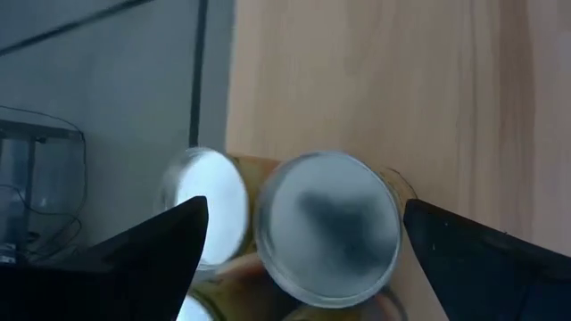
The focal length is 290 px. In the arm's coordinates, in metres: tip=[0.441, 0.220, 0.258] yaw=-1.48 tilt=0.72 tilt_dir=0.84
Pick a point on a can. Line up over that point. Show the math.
Can: at (327, 218)
Where the gripper would land: (329, 212)
Offset right in the picture ≈ -0.001 m
Offset up in the picture ≈ -0.002 m
Picture right, in the arm's axes = (cos(yaw), sin(yaw)) = (cos(-1.48), sin(-1.48)) = (0.091, -0.996)
Picture up, in the arm's axes = (-sin(yaw), cos(yaw)) = (0.996, 0.091)
Move = offset right × picture right + offset up × picture up = -0.001 × (0.091, -0.996) + (-0.002) × (0.996, 0.091) = (-0.002, 0.001) m
New position = tip + move = (0.441, 0.220) + (-0.002, 0.001) = (0.439, 0.221) m
Distance to move = √((-0.002)² + 0.001²) = 0.002 m
Lined up to begin with (within 0.02 m)? 0.002 < 0.02, so yes
